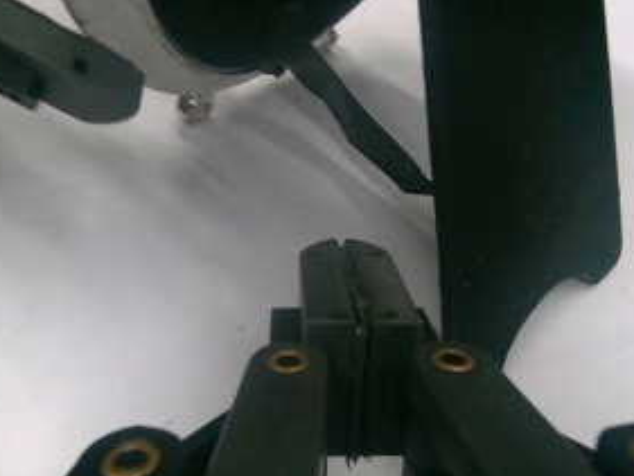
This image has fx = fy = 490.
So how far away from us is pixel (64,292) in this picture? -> About 13.0 cm
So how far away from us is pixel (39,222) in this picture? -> About 14.2 cm
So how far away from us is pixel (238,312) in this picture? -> About 12.8 cm
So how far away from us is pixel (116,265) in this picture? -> About 13.5 cm
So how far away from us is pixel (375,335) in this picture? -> About 7.3 cm
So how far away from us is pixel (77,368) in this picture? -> About 11.8 cm
